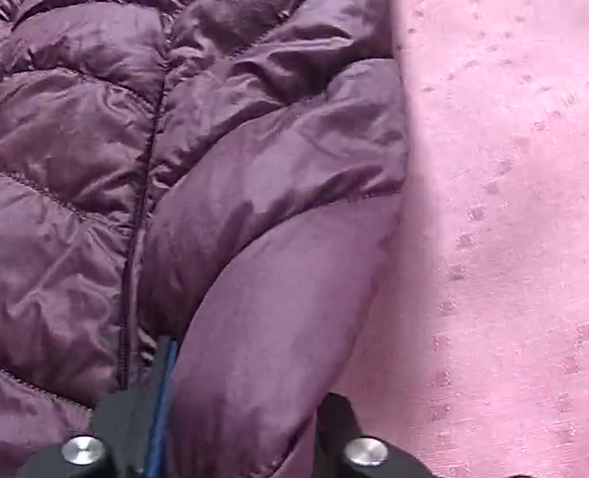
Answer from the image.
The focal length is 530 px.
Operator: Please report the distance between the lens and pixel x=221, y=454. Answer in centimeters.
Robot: 8.9 cm
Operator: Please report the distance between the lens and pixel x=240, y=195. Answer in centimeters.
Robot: 12.2 cm
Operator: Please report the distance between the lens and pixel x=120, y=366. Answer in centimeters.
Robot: 12.7 cm
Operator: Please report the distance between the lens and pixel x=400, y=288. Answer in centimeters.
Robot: 13.1 cm
